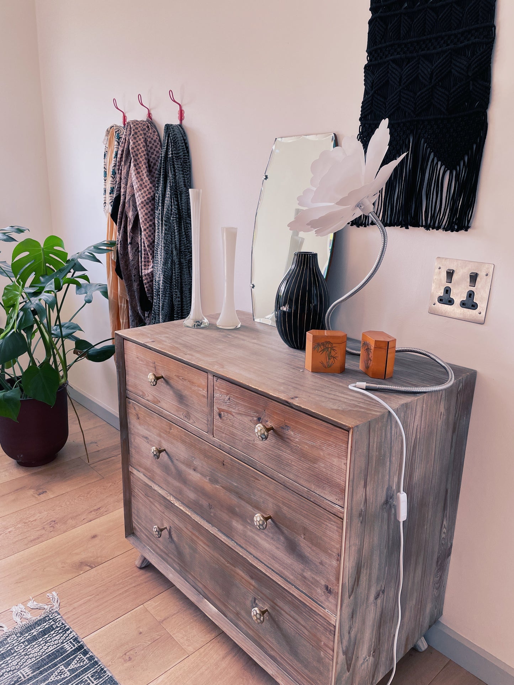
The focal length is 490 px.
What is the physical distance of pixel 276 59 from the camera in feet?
4.72

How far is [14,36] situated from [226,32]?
5.14ft

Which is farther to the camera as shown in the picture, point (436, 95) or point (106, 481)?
point (106, 481)

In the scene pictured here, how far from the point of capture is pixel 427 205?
1.18 metres

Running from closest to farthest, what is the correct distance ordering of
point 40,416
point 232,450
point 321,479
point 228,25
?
point 321,479, point 232,450, point 228,25, point 40,416

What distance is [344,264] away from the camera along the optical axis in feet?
4.55

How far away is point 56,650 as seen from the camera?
4.42 feet

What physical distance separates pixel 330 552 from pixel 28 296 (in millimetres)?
1472

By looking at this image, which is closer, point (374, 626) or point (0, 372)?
point (374, 626)

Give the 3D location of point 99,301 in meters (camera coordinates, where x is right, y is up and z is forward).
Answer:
(-0.83, 0.21, 2.58)

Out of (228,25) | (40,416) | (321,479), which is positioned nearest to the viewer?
(321,479)

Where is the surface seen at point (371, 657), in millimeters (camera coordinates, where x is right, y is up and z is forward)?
(258, -706, 1103)

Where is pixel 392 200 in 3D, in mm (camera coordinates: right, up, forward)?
(343, 360, 1243)

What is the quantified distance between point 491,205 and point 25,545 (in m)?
1.81

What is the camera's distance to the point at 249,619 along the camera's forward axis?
1.22 metres

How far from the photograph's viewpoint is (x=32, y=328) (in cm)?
202

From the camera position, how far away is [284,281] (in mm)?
1251

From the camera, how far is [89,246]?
2.50 m

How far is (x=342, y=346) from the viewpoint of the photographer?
1.09 m

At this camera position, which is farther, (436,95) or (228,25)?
(228,25)

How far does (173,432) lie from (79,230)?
5.48 feet

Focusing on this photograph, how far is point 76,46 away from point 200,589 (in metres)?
2.36

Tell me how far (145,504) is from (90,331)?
144 centimetres
